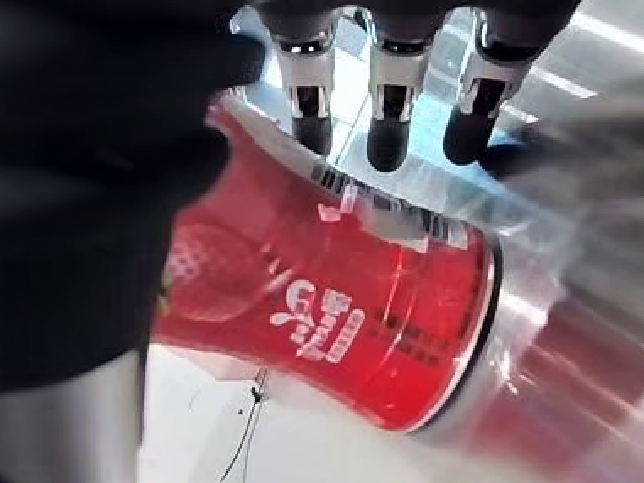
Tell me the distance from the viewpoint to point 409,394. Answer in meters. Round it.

0.14 meters

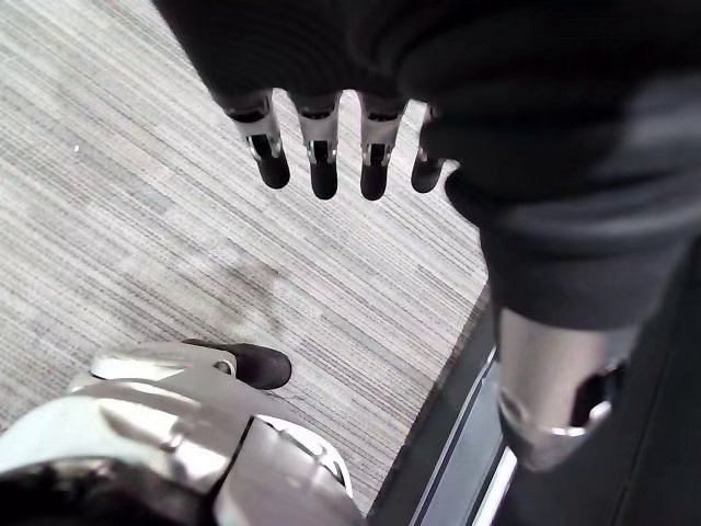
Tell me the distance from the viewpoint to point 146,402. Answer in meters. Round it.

0.18 meters

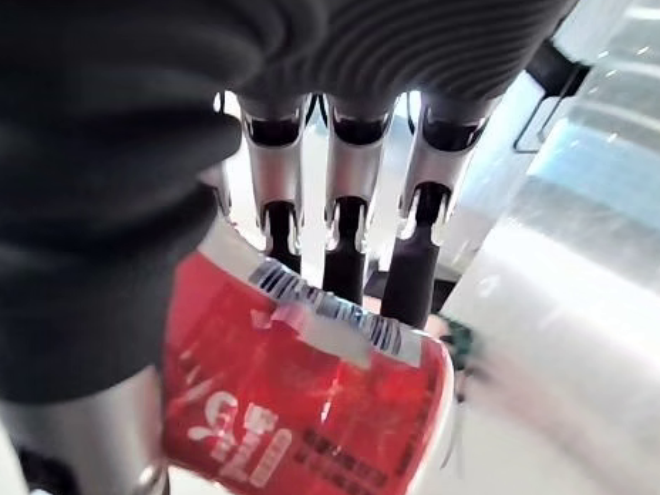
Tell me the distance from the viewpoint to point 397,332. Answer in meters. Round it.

0.11 meters

